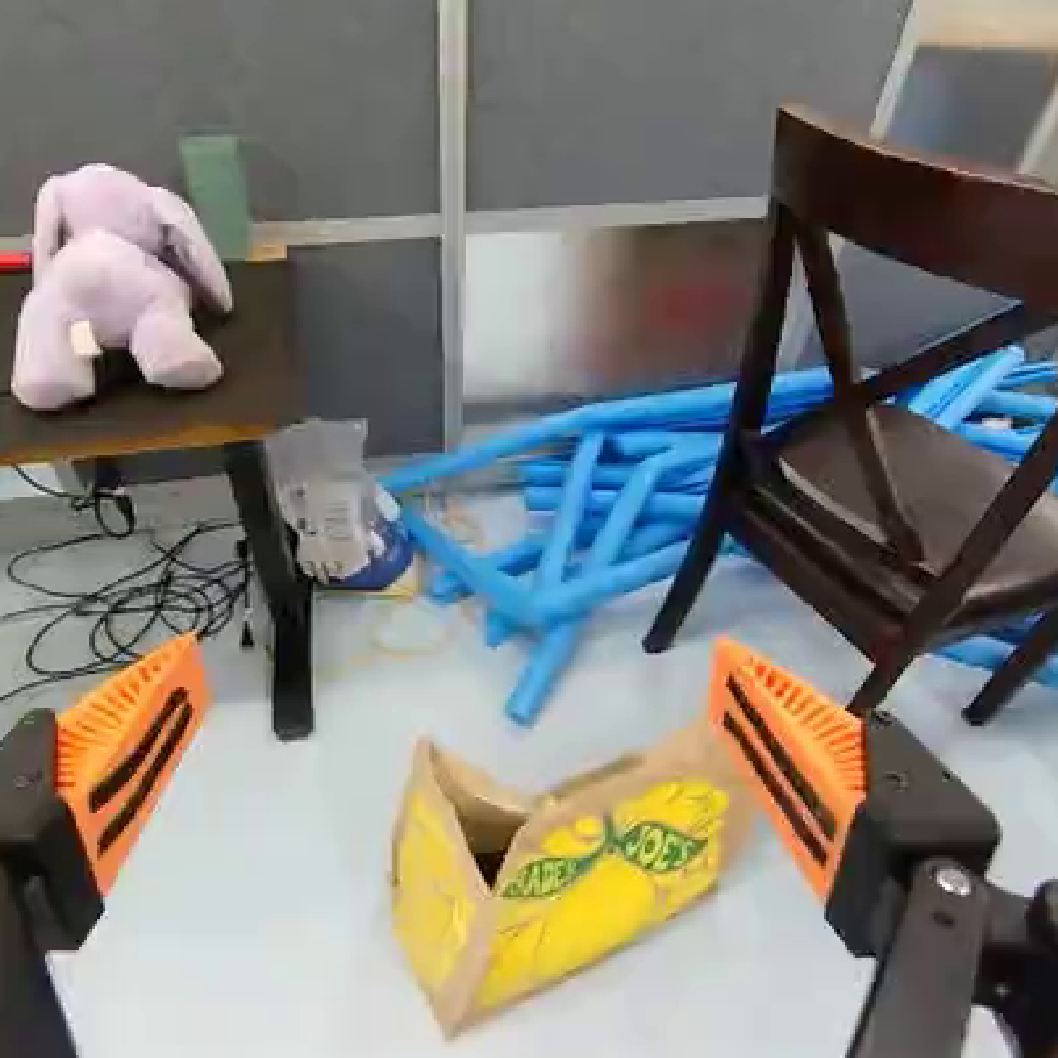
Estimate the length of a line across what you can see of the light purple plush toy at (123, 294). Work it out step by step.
Actual size ≈ 23.3 cm
Edge pixels: (33, 281), (228, 310)
Size in the image = √((228 − 33)² + (310 − 281)²) = 197 px
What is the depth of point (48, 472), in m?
1.350
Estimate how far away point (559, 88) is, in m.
1.053
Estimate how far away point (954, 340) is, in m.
0.549
